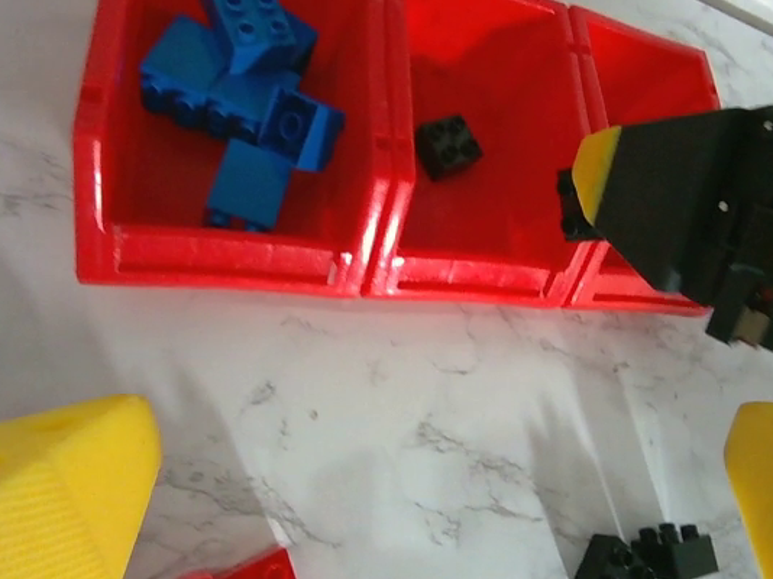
Am I to the right of the blue plastic brick at (251, 186), meaning I should slide left?
A) Yes
B) No
Answer: A) Yes
What's the remaining forward stroke to the blue plastic brick at (251, 186)?
A) 0.316 m
B) 0.177 m
Answer: B) 0.177 m
